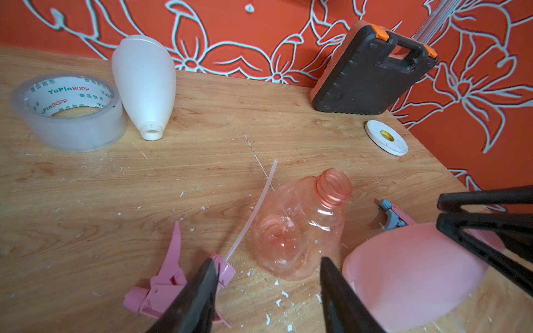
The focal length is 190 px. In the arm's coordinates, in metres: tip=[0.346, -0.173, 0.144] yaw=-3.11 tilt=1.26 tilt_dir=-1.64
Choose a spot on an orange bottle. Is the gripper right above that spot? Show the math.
Orange bottle: pixel (311, 224)
Spot straight below the gripper: (230, 308)
Offset right in the image ≈ 0.049 m
Offset up in the image ≈ 0.046 m
Image right, in the arm's axes = (cos(yaw), sin(yaw)) = (cos(-3.11), sin(-3.11)) = (-1.000, -0.032)
Image up, in the arm's axes = (-sin(yaw), cos(yaw)) = (0.032, -1.000)
Move = offset right × image right + offset up × image up = 0.049 × (-1.000, -0.032) + 0.046 × (0.032, -1.000) = (-0.048, -0.048) m
Target = tip + move = (0.346, -0.173) + (-0.048, -0.048) = (0.298, -0.221) m
Length of the move = √((-0.048)² + (-0.048)²) = 0.068 m
Lined up (within 0.02 m)? 0.068 ≥ 0.02, so no
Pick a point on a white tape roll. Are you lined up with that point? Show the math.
White tape roll: pixel (48, 94)
Spot straight below the gripper: (230, 308)
Offset right in the image ≈ -0.259 m
Offset up in the image ≈ 0.187 m
Image right, in the arm's axes = (cos(yaw), sin(yaw)) = (cos(-3.11), sin(-3.11)) = (-1.000, -0.032)
Image up, in the arm's axes = (-sin(yaw), cos(yaw)) = (0.032, -1.000)
Move = offset right × image right + offset up × image up = -0.259 × (-1.000, -0.032) + 0.187 × (0.032, -1.000) = (0.265, -0.179) m
Target = tip + move = (0.346, -0.173) + (0.265, -0.179) = (0.611, -0.352) m
Length of the move = √(0.265² + (-0.179)²) = 0.320 m
Lined up (within 0.02 m)? 0.320 ≥ 0.02, so no
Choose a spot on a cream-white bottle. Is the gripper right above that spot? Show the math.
Cream-white bottle: pixel (141, 63)
Spot straight below the gripper: (230, 308)
Offset right in the image ≈ -0.163 m
Offset up in the image ≈ 0.224 m
Image right, in the arm's axes = (cos(yaw), sin(yaw)) = (cos(-3.11), sin(-3.11)) = (-1.000, -0.032)
Image up, in the arm's axes = (-sin(yaw), cos(yaw)) = (0.032, -1.000)
Move = offset right × image right + offset up × image up = -0.163 × (-1.000, -0.032) + 0.224 × (0.032, -1.000) = (0.170, -0.219) m
Target = tip + move = (0.346, -0.173) + (0.170, -0.219) = (0.516, -0.392) m
Length of the move = √(0.170² + (-0.219)²) = 0.277 m
Lined up (within 0.02 m)? 0.277 ≥ 0.02, so no
